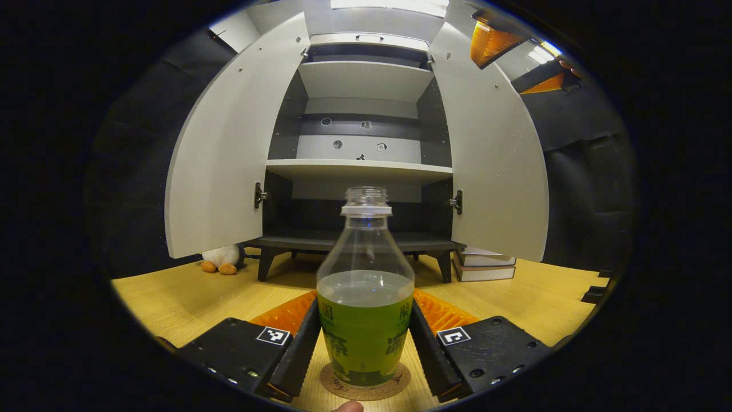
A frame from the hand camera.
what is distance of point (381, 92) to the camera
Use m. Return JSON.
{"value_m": 0.606}

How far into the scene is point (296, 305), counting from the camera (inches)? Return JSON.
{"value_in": 4.2}

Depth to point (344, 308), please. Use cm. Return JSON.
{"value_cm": 8.5}

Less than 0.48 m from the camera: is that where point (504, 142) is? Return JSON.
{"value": true}

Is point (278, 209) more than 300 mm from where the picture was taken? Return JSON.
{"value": true}

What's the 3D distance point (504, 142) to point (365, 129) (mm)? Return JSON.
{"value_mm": 539}

